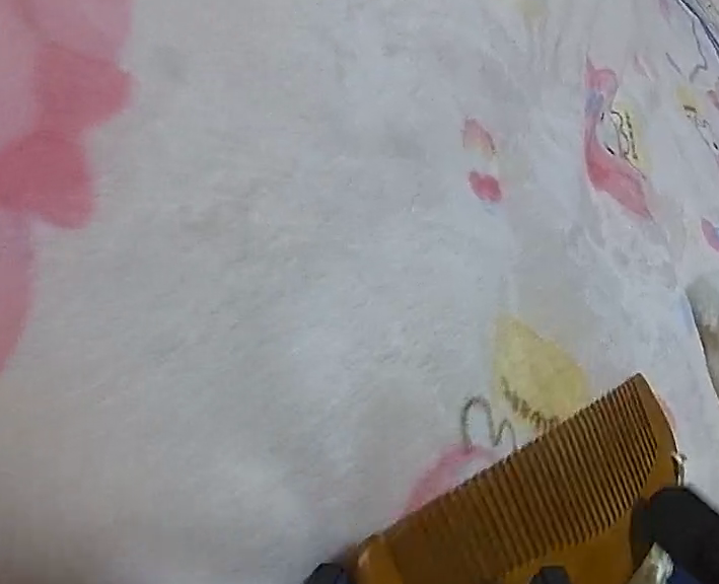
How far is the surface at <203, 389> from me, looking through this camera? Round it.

9 cm

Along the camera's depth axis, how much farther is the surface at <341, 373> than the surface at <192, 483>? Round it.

2 cm

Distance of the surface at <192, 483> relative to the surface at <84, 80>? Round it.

7 cm

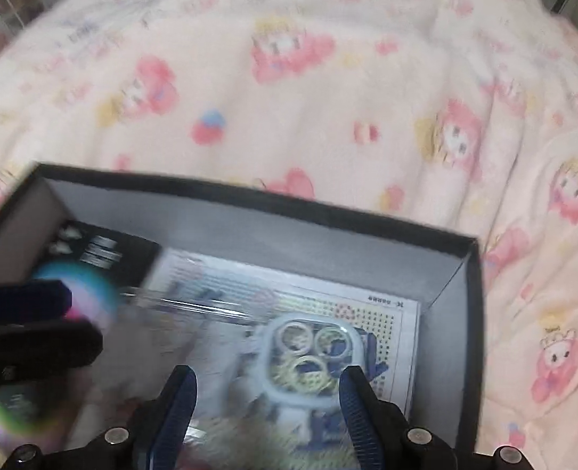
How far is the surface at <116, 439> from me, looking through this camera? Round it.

6 cm

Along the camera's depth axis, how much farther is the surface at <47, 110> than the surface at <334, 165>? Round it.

16 cm

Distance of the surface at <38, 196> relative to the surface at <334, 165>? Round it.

24 cm

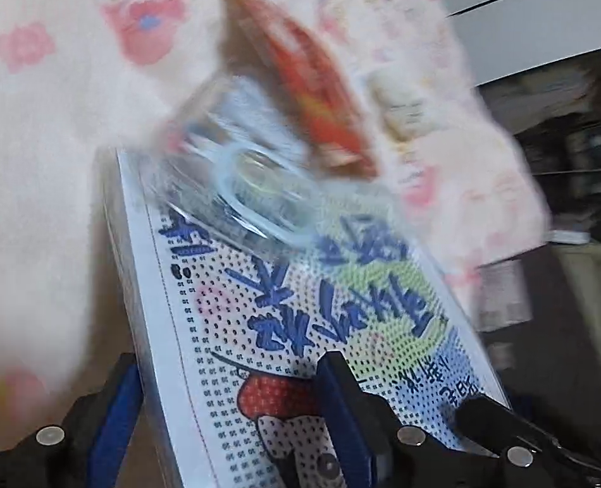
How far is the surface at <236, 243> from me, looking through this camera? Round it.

15 cm

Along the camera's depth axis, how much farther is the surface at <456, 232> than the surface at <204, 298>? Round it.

29 cm

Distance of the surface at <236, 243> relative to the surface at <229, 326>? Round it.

4 cm

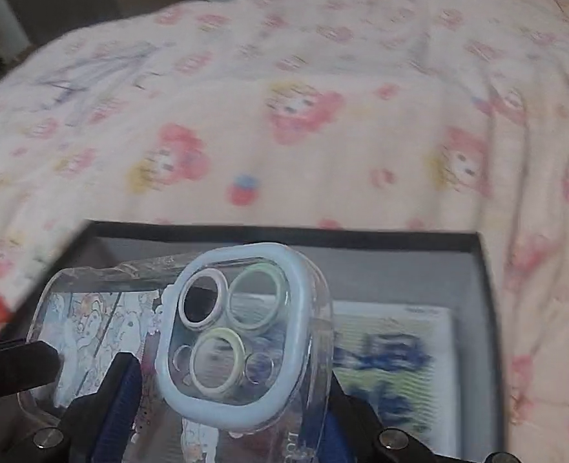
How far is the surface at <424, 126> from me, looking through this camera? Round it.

38 cm

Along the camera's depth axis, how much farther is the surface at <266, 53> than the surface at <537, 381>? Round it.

41 cm

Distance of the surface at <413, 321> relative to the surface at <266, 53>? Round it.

61 cm

